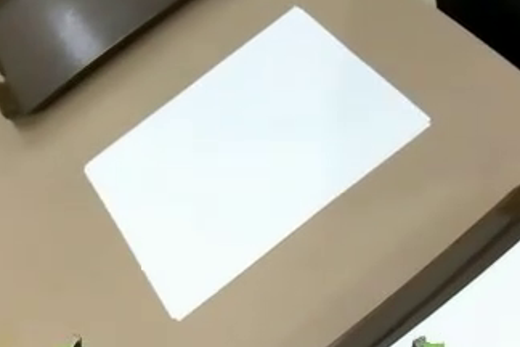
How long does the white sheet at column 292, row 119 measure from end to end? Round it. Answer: 29cm
